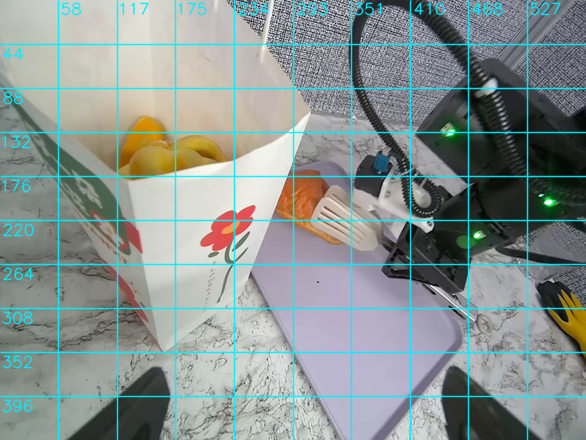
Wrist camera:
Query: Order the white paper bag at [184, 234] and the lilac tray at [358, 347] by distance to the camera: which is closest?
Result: The closer one is the white paper bag.
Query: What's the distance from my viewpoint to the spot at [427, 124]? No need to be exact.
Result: It's about 22 cm away.
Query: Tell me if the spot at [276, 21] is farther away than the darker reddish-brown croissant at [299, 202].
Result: yes
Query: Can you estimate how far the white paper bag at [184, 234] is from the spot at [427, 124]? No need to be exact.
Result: Around 19 cm.
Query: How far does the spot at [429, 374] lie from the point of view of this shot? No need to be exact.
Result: About 39 cm.
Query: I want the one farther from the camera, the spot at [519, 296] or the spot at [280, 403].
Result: Probably the spot at [519, 296].
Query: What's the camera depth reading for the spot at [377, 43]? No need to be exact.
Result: Roughly 62 cm.
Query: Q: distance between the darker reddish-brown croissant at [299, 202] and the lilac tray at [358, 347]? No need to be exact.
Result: The distance is about 20 cm.
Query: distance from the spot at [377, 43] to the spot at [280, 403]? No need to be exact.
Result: ~67 cm
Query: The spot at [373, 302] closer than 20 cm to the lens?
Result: no
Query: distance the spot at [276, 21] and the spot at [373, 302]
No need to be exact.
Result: Around 50 cm.
